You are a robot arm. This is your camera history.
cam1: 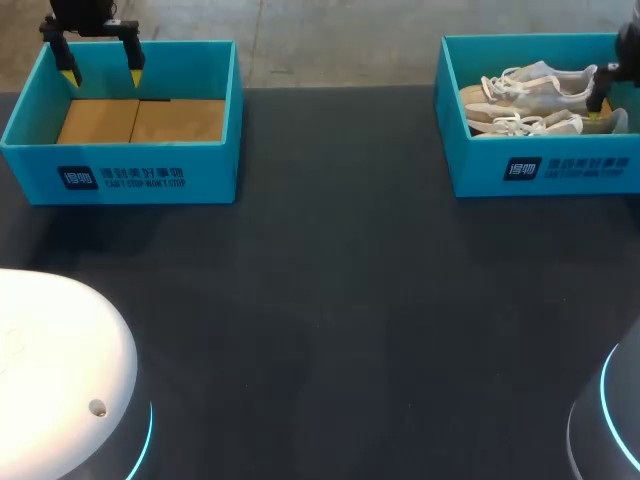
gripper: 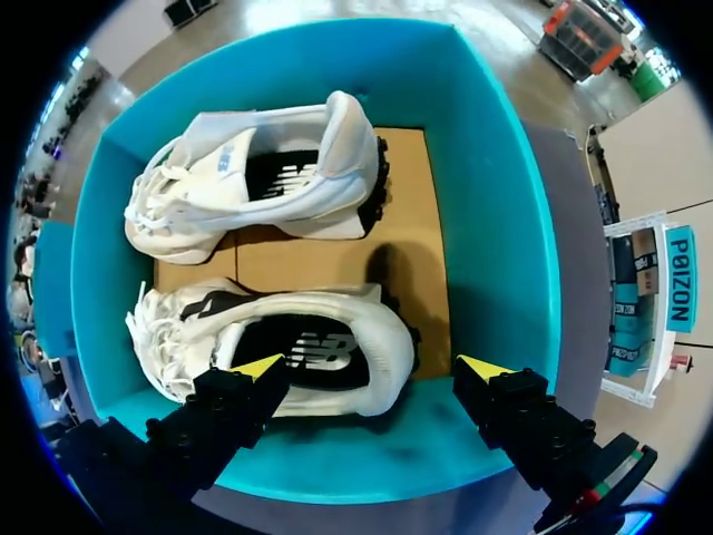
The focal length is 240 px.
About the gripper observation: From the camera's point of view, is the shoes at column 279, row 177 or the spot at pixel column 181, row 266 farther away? The spot at pixel column 181, row 266 is the more distant one.
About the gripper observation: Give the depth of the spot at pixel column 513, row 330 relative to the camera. Around 11.6 cm.
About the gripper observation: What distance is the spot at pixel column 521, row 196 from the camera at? Looks like 9.8 cm.
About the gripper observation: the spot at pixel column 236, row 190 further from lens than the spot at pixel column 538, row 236 Yes
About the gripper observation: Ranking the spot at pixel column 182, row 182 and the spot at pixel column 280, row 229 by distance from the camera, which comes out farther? The spot at pixel column 280, row 229, I'd say.
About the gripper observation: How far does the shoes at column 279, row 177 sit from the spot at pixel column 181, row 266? Estimated: 16.5 cm.
